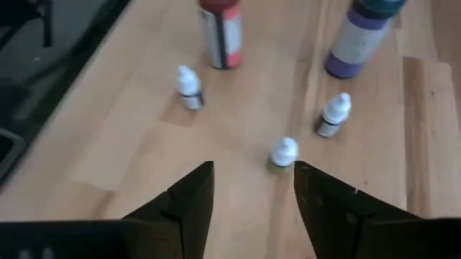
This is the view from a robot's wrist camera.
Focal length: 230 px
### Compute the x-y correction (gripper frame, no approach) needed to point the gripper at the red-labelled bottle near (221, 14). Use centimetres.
left: 2.1 / up: 7.6

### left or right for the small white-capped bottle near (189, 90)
left

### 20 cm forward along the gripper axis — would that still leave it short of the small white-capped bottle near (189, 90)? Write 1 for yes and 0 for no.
0

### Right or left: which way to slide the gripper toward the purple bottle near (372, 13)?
right

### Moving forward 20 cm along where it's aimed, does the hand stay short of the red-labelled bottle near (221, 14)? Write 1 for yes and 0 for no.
0

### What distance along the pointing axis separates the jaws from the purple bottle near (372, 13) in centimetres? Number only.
8.7

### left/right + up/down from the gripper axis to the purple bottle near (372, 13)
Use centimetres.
right: 8.7 / up: 7.6

